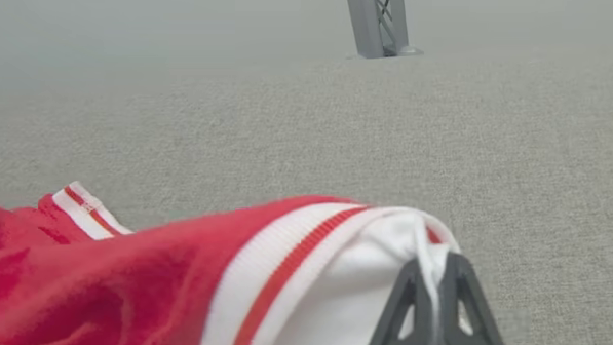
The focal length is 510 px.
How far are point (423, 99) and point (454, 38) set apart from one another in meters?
0.40

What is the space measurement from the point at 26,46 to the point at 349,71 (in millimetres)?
568

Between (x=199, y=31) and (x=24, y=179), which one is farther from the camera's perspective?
(x=199, y=31)

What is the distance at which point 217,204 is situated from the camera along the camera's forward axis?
0.28 m

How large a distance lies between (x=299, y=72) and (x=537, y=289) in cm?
27.9

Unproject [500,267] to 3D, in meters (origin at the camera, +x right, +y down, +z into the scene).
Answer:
(0.082, 0.040, 0.205)

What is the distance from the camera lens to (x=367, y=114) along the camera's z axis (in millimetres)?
335

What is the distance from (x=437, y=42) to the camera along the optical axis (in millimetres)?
709

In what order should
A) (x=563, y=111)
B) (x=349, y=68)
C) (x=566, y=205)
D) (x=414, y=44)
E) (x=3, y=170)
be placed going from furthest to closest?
(x=414, y=44) → (x=349, y=68) → (x=3, y=170) → (x=563, y=111) → (x=566, y=205)

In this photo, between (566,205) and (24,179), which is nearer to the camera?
(566,205)

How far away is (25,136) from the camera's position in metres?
0.40

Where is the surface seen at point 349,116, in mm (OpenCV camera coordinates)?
(28, -36, 337)

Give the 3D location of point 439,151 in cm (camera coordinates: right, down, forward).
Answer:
(7.4, -1.3, 28.3)

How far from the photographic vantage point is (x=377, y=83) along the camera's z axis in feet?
1.23

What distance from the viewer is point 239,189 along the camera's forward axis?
28.9cm

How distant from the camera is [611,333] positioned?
168 mm

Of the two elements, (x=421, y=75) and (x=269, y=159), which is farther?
(x=421, y=75)

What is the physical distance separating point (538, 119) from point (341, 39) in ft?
1.53

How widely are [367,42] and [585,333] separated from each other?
603 mm

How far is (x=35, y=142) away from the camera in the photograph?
15.40 inches

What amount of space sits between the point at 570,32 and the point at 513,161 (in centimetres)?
49.3

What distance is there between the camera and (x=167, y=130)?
0.36 meters

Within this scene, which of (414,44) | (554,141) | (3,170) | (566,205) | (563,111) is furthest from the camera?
(414,44)
